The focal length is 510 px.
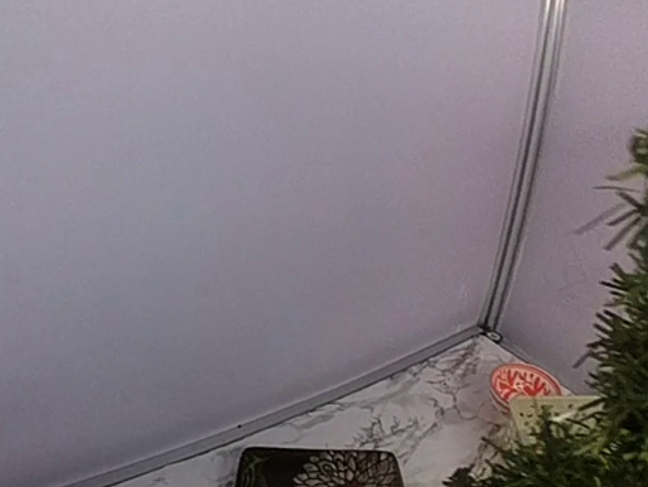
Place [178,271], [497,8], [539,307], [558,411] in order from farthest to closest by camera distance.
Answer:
[539,307] → [497,8] → [558,411] → [178,271]

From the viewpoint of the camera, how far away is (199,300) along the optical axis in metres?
0.555

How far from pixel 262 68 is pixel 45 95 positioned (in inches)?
8.61

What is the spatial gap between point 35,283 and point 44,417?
6.48 inches

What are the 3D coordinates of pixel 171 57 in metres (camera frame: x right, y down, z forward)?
(-0.141, -0.175, 0.436)

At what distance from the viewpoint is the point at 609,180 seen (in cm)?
73.1

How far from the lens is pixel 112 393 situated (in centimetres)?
52.5

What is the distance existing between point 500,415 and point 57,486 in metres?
0.622

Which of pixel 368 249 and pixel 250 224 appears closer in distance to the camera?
pixel 250 224

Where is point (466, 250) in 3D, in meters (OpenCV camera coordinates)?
(0.243, 0.011, 0.841)

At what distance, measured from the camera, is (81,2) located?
36.7 cm

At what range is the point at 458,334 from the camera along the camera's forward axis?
903 mm

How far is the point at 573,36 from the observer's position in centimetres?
72.6

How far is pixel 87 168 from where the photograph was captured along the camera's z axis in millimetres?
426

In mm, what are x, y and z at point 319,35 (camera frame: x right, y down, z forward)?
(-3, -227, 522)

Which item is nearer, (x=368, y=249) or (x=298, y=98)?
(x=298, y=98)

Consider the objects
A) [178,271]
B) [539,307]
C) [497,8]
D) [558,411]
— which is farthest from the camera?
[539,307]

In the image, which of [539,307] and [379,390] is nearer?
[379,390]

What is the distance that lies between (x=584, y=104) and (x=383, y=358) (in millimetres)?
540

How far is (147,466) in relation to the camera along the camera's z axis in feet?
1.821

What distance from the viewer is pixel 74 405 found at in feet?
1.630

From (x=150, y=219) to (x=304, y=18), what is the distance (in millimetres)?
265

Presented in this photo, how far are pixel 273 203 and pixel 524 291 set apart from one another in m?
0.571
